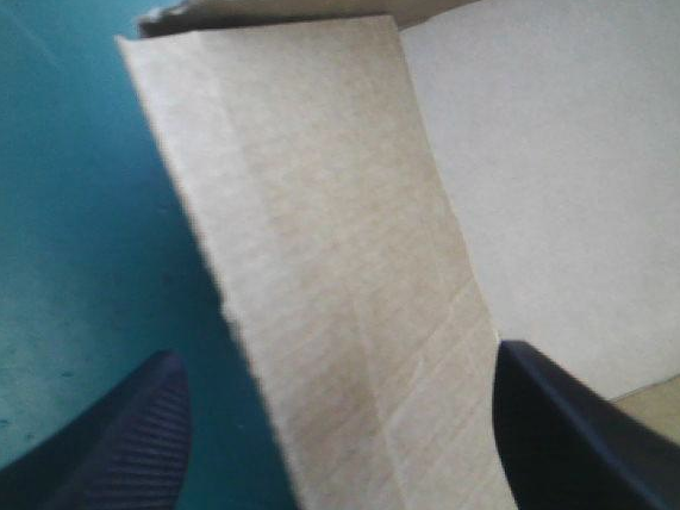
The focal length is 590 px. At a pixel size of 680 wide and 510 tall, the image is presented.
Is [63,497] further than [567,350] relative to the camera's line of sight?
No

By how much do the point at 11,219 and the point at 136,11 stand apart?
0.089m

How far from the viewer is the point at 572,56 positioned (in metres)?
0.233

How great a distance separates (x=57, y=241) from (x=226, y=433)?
100 millimetres

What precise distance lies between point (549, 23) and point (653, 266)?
0.110 metres

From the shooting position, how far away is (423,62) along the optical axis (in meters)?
0.226

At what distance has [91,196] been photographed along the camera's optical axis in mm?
220

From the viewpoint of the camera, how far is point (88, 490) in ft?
0.249

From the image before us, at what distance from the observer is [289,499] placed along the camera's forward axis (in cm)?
25.0

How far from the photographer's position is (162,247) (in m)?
0.226

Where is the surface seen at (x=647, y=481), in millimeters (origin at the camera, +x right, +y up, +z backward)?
(36, -27, -71)

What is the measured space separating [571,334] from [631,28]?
0.126 meters

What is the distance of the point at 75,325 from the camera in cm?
22.8

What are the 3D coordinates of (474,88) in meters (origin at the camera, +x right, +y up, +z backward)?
(0.053, 0.065, -0.230)

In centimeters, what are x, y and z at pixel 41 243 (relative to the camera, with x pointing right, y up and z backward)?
(-11.1, 0.4, -22.1)

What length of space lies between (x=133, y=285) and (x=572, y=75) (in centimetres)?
19.1

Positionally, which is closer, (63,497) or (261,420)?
(63,497)

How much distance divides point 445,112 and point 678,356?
5.80 inches

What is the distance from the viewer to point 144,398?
0.095 m

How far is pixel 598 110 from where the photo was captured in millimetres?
238
